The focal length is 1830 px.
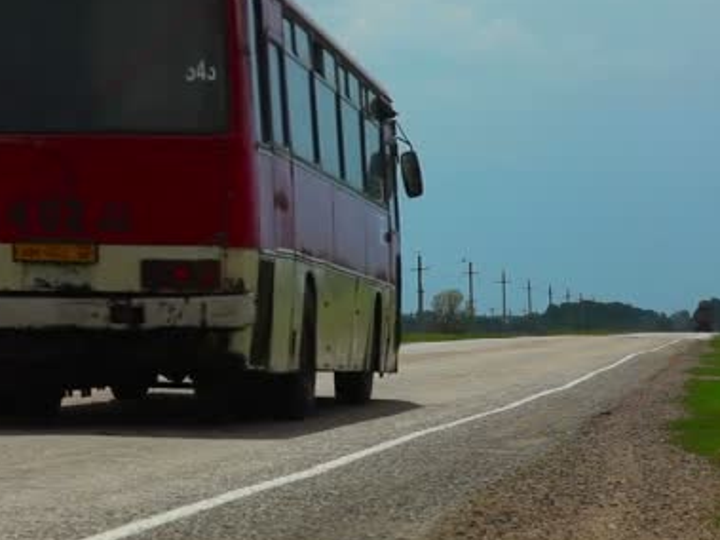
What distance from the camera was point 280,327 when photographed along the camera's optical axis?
15.9 m

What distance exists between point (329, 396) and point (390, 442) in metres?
10.5

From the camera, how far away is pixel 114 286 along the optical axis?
14.6 metres

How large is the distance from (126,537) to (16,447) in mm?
5242

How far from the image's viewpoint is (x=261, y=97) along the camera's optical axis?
50.5 feet

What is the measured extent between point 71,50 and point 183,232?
1762mm

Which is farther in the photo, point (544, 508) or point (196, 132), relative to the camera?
point (196, 132)

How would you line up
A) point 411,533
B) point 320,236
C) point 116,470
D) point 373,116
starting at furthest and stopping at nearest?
1. point 373,116
2. point 320,236
3. point 116,470
4. point 411,533

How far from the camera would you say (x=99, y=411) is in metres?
19.3

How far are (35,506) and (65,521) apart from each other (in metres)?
0.63

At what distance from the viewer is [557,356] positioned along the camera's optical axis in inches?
1969

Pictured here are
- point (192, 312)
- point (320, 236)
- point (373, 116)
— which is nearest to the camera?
point (192, 312)

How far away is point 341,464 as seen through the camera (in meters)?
12.1

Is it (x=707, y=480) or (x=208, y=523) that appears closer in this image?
(x=208, y=523)

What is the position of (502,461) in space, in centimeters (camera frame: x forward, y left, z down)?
(1278, -99, 132)

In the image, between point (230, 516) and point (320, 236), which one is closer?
point (230, 516)

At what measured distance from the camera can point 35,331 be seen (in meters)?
14.6

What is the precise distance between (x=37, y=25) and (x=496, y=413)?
7082mm

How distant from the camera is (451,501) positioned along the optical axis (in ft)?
32.7

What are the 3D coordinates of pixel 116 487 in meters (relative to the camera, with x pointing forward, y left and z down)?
(10.13, 1.35, 1.21)

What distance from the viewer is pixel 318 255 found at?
1788 centimetres

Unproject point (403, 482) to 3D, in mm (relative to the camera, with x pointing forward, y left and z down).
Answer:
(11013, -261, 1267)

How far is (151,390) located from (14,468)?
45.2ft
